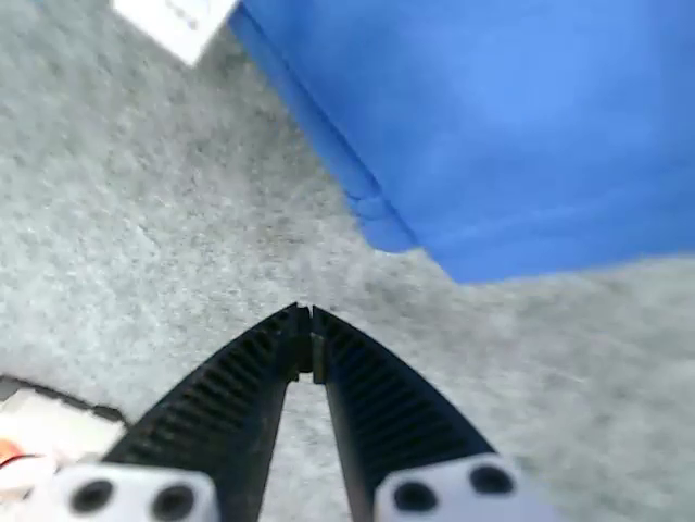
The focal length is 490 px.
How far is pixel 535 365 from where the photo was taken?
0.150 meters

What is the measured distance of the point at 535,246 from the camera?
120 mm

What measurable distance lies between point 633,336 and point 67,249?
17.3cm

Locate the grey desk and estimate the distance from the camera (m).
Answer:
[130, 216], 0.147 m

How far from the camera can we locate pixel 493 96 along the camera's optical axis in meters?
0.100

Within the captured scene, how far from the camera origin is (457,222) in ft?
0.397

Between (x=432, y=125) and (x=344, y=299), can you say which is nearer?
(x=432, y=125)

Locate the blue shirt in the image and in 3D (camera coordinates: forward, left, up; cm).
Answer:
(490, 119), at (10.3, -3.1, 2.8)

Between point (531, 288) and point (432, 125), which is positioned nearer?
point (432, 125)

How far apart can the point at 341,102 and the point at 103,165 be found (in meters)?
0.072

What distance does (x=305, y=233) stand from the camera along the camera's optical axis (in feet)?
0.444

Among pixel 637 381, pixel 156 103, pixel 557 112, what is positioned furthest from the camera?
pixel 637 381

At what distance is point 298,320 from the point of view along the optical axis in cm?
12.8

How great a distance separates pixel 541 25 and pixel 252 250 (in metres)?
0.092

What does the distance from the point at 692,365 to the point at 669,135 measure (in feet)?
0.246

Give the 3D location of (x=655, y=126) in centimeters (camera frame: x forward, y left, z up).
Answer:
(9.6, -6.1, 2.5)

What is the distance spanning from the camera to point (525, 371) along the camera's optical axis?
0.152m

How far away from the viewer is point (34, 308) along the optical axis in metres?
0.191

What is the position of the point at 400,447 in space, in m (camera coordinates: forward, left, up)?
(0.087, -0.010, -0.034)
